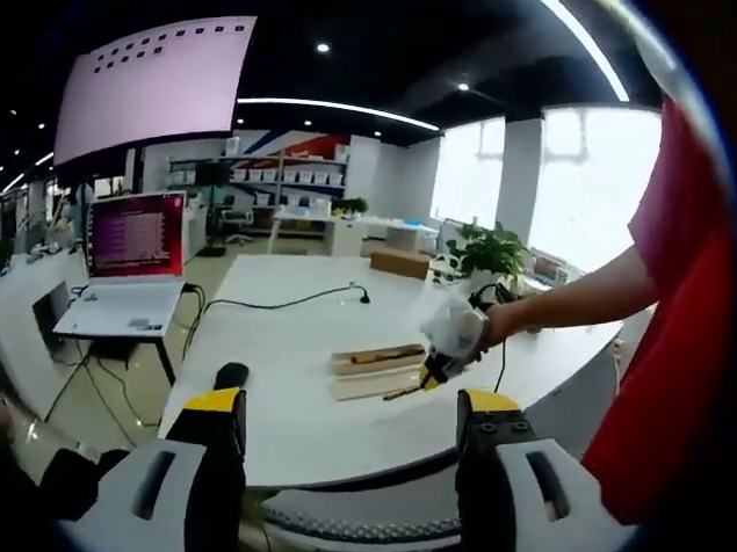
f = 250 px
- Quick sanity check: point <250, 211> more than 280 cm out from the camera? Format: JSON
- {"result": true}
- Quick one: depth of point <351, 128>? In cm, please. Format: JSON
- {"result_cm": 555.2}
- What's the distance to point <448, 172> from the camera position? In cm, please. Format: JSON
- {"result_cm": 418.3}
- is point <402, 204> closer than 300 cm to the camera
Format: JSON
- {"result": false}
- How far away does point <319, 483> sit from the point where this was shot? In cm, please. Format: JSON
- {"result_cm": 25.4}
